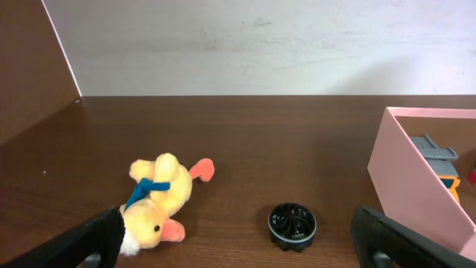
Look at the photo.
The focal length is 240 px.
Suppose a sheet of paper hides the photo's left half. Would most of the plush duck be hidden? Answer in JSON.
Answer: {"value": "yes"}
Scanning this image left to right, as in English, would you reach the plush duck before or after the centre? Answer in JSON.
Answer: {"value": "before"}
